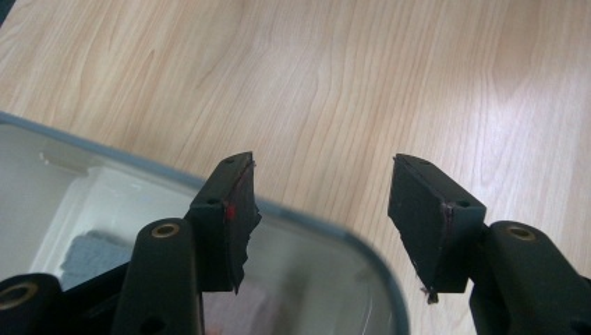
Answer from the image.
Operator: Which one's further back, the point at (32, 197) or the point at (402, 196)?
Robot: It's the point at (32, 197).
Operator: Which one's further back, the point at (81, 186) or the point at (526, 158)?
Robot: It's the point at (81, 186).
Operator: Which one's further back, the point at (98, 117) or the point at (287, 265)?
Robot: It's the point at (98, 117).
